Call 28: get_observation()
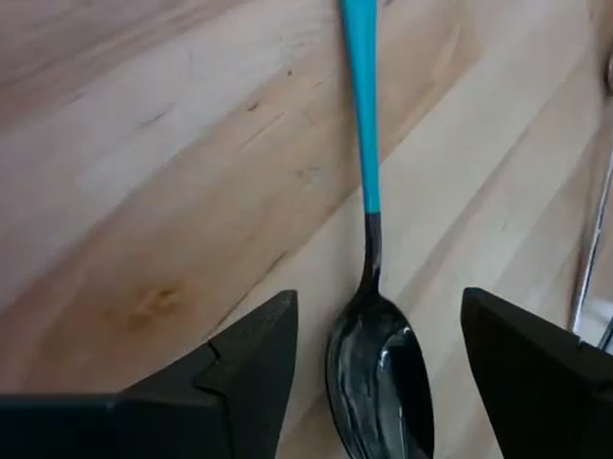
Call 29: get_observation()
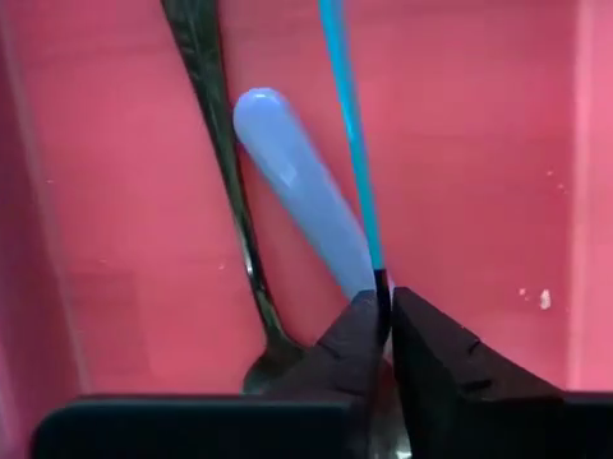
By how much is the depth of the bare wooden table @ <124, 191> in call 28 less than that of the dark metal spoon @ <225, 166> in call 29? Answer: 1.2 inches
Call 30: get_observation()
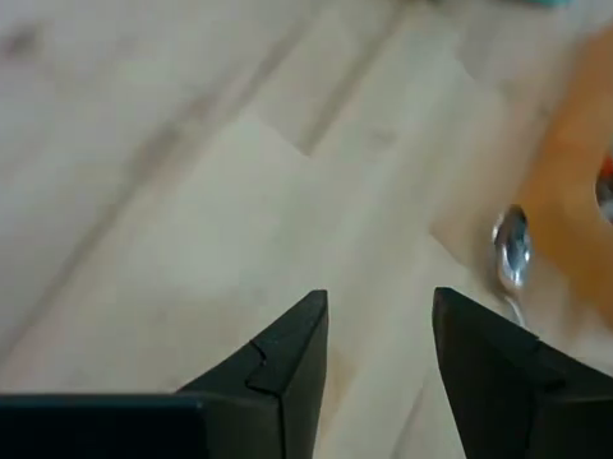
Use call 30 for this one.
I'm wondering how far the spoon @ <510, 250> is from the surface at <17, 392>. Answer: 10.4 inches
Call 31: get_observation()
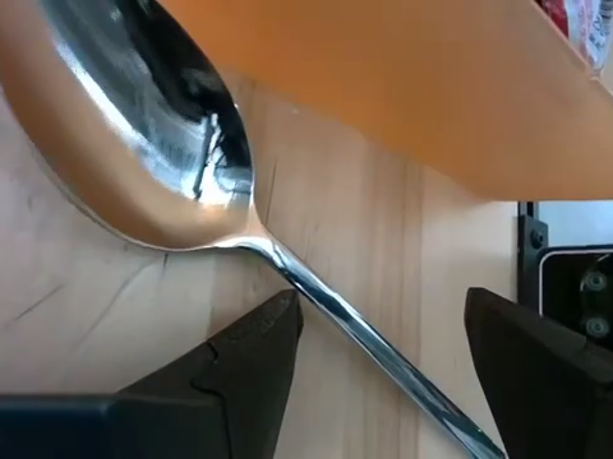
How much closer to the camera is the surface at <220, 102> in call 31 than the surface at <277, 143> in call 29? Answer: 1.2 inches
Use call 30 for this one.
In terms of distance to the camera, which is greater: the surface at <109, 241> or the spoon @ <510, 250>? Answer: the spoon @ <510, 250>
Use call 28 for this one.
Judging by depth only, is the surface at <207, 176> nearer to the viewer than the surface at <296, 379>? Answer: yes
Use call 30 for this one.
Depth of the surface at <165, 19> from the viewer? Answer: 8.1 inches
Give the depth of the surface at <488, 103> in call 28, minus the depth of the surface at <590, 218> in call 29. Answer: 2.0 inches
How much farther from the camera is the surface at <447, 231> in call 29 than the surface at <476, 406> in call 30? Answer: 1.5 inches
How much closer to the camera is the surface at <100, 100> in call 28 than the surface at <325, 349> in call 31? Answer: 0.9 inches
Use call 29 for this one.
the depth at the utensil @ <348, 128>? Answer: 4.6 inches
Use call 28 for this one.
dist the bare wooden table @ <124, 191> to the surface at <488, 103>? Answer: 5.3 inches
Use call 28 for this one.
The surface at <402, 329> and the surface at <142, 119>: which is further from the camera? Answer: the surface at <402, 329>
